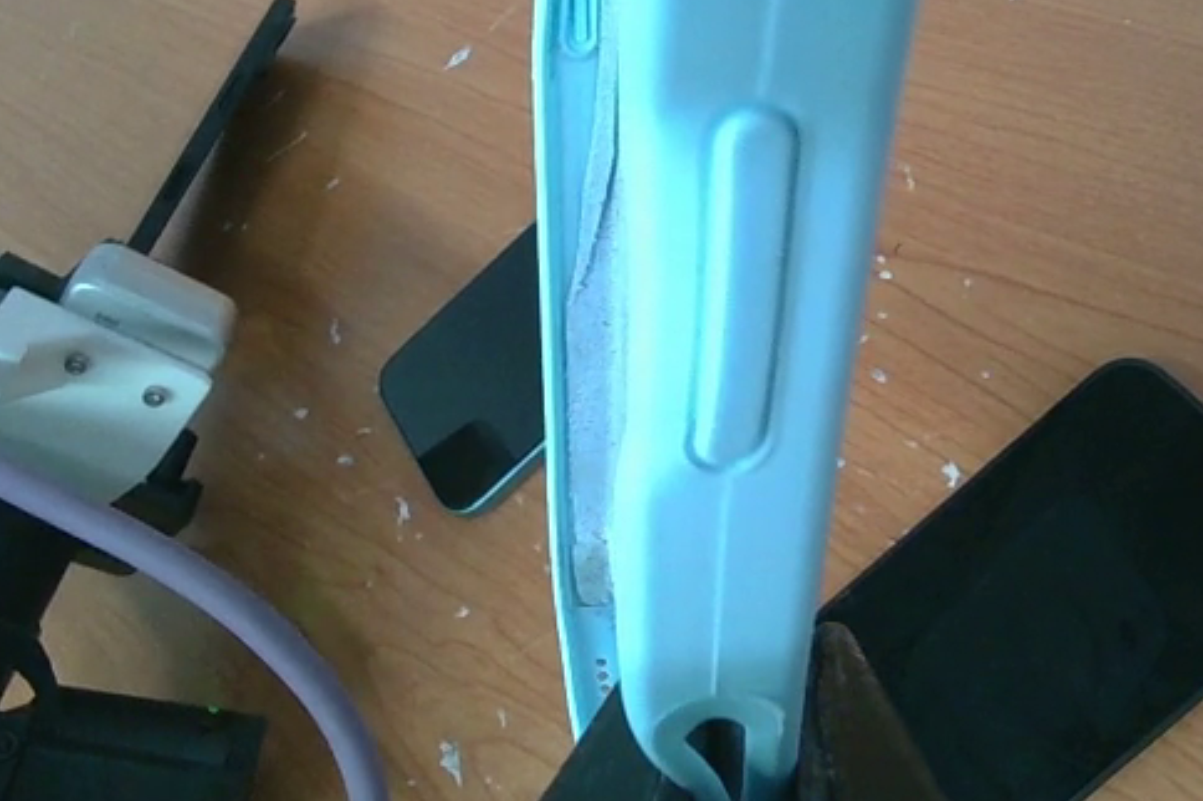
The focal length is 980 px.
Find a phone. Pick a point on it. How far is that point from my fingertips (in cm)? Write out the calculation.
Where the fingertips would meet: at (750, 665), depth ~ 9.6 cm
Phone: at (1124, 555), depth ~ 23.0 cm
Ahead = object depth - fingertip depth = 23.0 - 9.6 = 13.4 cm
Right of the fingertips ~ 9.1 cm
Down from the fingertips ~ 2.0 cm
Total distance = sqrt(ahead**2 + right**2 + down**2) = sqrt(13.4**2 + 9.1**2 + 2.0**2) = 16.3 cm
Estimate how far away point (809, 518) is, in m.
0.061
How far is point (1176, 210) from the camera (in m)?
0.264
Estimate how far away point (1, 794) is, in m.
0.218
